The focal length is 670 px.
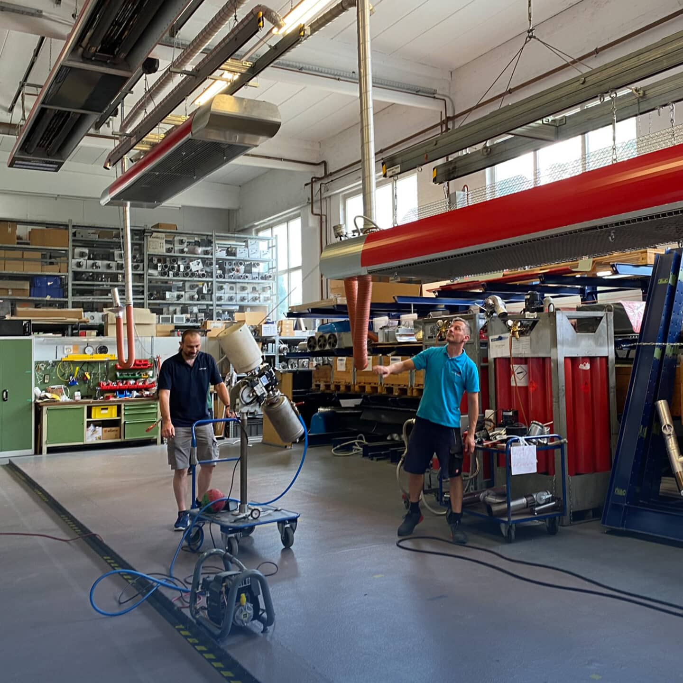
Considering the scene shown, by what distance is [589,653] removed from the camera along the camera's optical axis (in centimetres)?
258

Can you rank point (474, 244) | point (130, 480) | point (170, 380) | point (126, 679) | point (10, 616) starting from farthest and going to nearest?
point (130, 480) → point (170, 380) → point (10, 616) → point (126, 679) → point (474, 244)

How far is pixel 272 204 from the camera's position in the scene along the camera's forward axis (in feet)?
44.5

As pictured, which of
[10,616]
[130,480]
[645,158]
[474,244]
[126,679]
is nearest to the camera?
[645,158]

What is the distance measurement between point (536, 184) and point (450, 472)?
274 centimetres

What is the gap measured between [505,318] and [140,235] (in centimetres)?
1002

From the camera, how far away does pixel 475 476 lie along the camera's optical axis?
5027 millimetres

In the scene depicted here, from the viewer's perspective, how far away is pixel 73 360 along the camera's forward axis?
904 centimetres

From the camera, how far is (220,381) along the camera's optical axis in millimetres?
4738

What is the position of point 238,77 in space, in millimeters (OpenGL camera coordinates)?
(-713, 1823, -4645)

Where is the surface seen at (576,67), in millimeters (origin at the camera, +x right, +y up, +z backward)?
(2493, 2906, -7133)

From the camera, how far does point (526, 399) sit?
483cm

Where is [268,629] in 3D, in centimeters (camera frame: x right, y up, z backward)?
(-31, -121, -284)

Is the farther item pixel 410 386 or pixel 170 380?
pixel 410 386

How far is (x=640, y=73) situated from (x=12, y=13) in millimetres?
6008

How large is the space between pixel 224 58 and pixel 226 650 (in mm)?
3276

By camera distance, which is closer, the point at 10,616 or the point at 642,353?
the point at 10,616

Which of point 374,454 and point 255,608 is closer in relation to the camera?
point 255,608

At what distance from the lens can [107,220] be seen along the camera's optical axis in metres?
13.8

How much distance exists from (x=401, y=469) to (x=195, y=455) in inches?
59.7

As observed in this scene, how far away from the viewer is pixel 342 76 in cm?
796

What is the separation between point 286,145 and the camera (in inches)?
462

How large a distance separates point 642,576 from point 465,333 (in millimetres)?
1723
